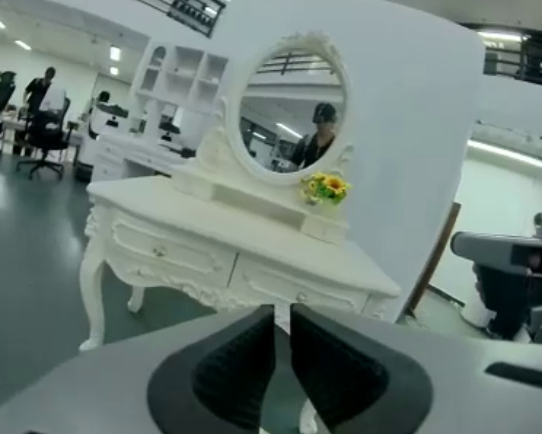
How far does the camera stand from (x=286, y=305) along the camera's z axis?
0.602 m

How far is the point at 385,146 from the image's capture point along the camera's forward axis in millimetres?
986

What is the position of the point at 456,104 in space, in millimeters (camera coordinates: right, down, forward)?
(902, -542, 783)

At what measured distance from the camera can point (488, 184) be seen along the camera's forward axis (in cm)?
234.2

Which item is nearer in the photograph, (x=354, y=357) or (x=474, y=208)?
(x=354, y=357)

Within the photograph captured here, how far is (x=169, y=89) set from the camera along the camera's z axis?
6.788ft

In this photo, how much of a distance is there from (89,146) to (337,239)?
3140 mm

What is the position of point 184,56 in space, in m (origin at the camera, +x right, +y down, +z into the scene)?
(-0.965, -1.721, 1.962)

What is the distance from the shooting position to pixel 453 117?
79.8cm

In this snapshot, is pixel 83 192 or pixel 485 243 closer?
pixel 485 243

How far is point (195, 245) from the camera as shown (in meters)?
0.574

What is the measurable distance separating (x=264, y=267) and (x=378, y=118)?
38.04 inches

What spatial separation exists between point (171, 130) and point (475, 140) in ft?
14.307

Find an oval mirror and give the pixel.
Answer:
[290,108]

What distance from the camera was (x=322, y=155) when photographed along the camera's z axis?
0.906 m

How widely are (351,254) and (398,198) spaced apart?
16.23 inches

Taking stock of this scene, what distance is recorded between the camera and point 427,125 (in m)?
0.870

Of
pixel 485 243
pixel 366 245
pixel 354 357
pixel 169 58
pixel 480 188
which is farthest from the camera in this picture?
pixel 480 188
